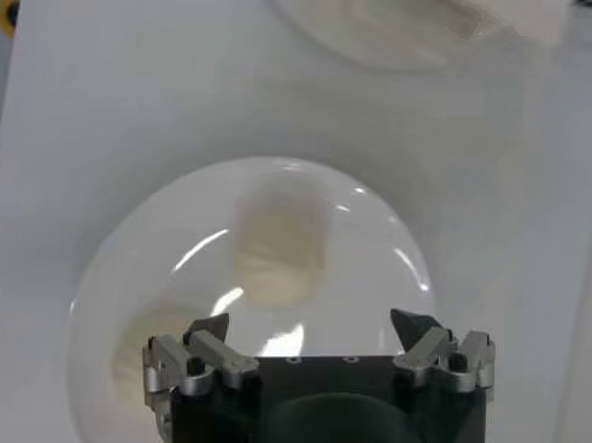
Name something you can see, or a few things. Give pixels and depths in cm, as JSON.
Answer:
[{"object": "blurred baozi", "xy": [280, 248], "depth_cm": 33.8}]

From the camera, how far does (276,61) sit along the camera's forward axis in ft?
1.111

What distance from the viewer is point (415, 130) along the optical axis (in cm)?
37.8

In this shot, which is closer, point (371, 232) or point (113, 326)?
point (113, 326)

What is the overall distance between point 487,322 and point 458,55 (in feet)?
0.888

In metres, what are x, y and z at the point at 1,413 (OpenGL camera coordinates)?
(-0.219, -0.143, -0.289)

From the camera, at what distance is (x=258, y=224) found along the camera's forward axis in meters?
0.330

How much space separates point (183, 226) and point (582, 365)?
18.54 inches

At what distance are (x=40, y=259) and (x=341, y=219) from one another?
0.239 meters

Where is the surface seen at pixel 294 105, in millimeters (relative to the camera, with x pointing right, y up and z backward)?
(-1, 100, -344)

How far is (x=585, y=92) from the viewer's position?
1.418 ft

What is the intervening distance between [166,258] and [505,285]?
0.341m

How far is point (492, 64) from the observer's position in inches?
15.68

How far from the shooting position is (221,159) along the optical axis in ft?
1.080

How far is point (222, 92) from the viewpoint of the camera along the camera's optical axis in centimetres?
32.7

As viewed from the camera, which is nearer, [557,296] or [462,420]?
[462,420]

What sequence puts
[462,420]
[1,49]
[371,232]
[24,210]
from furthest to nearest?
[1,49]
[371,232]
[24,210]
[462,420]

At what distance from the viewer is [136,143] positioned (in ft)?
1.017
